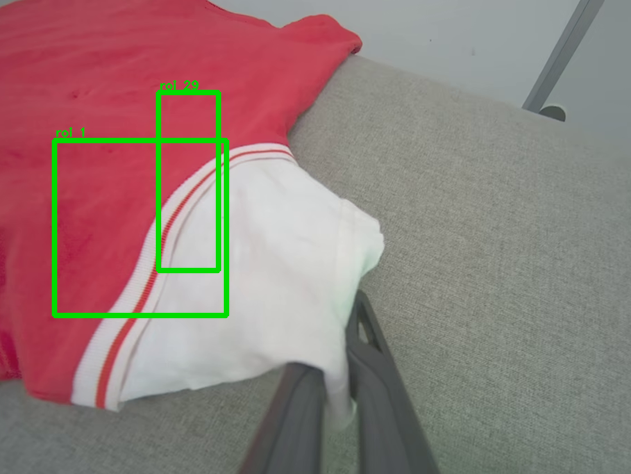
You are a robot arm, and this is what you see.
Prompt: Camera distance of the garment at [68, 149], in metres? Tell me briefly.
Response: Around 0.207 m.

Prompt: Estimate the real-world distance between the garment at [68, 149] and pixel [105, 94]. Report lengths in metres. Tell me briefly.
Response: Straight line: 0.062 m.

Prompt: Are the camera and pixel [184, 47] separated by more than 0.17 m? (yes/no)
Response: yes

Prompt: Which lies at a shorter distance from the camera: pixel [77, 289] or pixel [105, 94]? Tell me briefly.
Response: Should be pixel [77, 289].

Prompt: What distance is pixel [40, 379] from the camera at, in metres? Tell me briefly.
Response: It's roughly 0.131 m from the lens.

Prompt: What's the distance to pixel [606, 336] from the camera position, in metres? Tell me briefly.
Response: That's 0.162 m.

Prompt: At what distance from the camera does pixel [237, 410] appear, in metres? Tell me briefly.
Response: Roughly 0.138 m.

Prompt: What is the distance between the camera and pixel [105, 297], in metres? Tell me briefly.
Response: I'd say 0.145 m.

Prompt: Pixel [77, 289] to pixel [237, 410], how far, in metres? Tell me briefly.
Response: Around 0.087 m.

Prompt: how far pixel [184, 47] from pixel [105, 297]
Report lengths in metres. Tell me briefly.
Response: roughly 0.234 m

